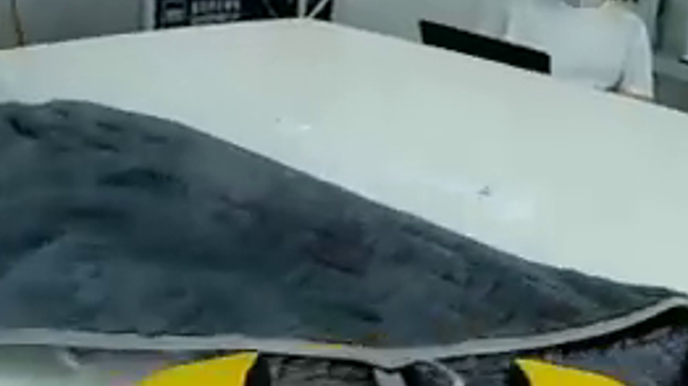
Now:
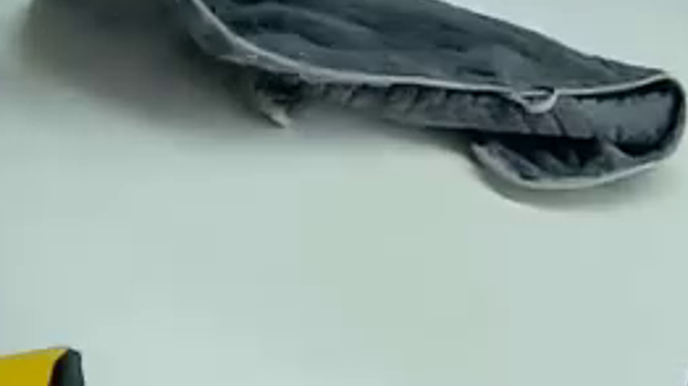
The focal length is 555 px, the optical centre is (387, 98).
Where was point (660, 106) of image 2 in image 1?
[668, 350]
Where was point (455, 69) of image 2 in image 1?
[323, 312]
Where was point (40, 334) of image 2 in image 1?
out of view
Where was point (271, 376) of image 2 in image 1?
out of view
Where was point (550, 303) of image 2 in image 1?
out of view
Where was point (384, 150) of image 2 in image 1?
out of view
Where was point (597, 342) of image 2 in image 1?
out of view
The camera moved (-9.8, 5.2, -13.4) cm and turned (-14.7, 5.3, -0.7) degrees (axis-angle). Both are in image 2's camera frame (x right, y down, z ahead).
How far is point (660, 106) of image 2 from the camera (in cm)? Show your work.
Same point in image 1: (668, 350)
Lens distortion: too large to triangulate
Depth ≈ 37.3 cm
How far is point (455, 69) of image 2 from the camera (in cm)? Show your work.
Same point in image 1: (323, 312)
Lens distortion: too large to triangulate
Depth ≈ 37.0 cm
